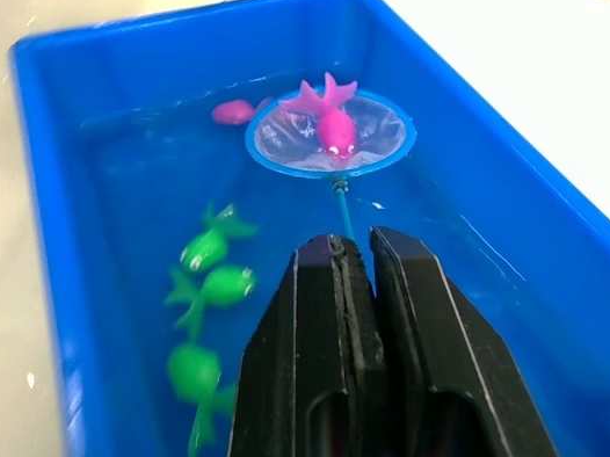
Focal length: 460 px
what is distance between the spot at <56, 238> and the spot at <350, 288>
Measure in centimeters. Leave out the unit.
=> 12.5
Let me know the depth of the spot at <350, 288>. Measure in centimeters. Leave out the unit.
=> 7.3
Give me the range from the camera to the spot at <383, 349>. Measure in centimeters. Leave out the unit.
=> 6.4
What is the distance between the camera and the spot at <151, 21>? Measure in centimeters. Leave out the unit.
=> 23.6
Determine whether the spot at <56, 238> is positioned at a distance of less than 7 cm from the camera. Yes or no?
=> no
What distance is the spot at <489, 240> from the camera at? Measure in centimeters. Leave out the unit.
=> 21.2
